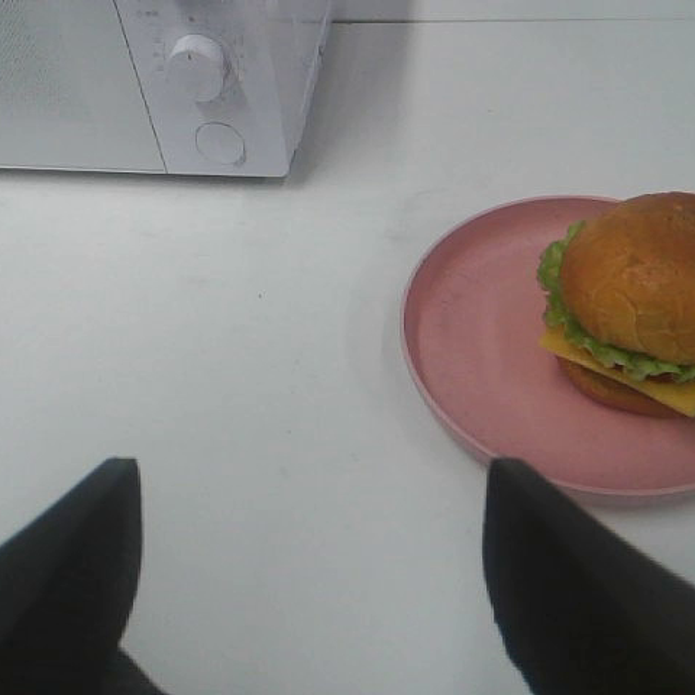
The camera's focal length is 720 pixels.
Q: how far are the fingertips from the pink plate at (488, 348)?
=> Distance is 32.0 cm.
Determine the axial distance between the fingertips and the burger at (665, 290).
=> 20.5 cm in the pointing direction.
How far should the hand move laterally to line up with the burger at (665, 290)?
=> It's 16.1 cm right.
